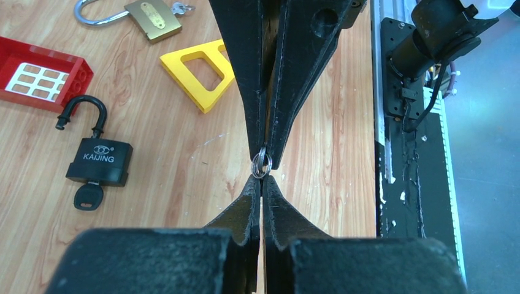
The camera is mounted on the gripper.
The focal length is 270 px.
Does the black-headed key measure narrower than 5.3 centimetres?
Answer:
Yes.
For the red brick near (76, 80) to end up horizontally centred in the image, which way sideways does it need to move?
Answer:
right
The black-headed key is the goal: which vertical direction on screen gets the red brick near (76, 80) there?
Answer:
down
Answer down or up: on screen, which way is the black padlock near (99, 162) from the brass padlock near (153, 18)?
Answer:
down
